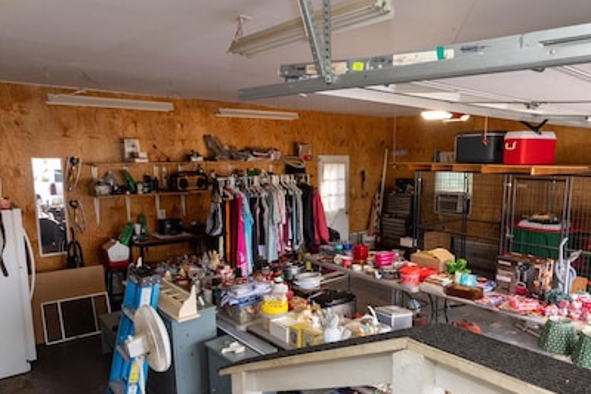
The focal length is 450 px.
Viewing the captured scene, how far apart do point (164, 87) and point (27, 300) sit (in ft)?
8.81

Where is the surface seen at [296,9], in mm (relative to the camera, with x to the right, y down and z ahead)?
(14, -955, 2399)

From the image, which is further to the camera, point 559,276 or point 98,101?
point 98,101

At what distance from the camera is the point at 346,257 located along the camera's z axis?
16.3 feet

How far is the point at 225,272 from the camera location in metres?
4.14

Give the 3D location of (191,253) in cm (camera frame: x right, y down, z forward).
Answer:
(-147, 82, 653)

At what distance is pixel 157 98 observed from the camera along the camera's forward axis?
630cm

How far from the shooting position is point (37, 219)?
213 inches

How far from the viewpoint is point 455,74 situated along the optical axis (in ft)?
4.39

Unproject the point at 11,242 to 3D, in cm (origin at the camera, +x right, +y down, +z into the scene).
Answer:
(-260, 44, 434)

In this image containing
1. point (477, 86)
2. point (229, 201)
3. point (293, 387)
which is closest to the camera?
point (293, 387)

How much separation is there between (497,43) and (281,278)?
10.5 feet

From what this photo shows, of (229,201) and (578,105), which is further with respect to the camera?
(229,201)

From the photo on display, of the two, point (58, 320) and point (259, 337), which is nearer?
point (259, 337)

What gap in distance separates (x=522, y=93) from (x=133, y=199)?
16.5ft

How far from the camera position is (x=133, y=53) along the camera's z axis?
3619 millimetres

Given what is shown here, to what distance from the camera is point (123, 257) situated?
221 inches

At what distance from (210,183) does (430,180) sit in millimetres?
4084

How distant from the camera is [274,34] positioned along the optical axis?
218cm

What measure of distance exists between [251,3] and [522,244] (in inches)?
193

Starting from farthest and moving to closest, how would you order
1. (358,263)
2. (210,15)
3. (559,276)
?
(358,263) > (559,276) > (210,15)

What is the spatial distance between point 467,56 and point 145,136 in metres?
5.42

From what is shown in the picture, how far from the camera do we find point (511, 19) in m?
2.29
